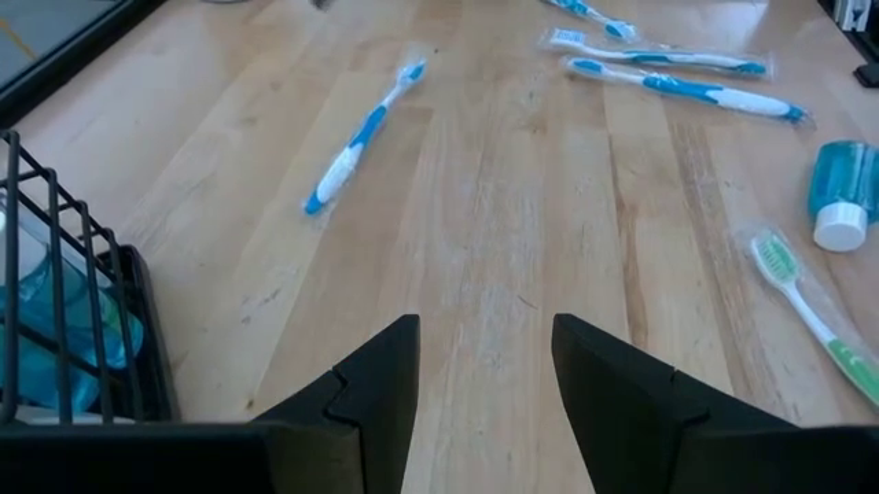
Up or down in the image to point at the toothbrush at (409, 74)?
up
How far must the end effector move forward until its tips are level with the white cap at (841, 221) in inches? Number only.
5.9
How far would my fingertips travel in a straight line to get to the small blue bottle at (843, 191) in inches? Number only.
11.3
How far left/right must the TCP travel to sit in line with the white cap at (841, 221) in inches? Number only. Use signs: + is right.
8.6
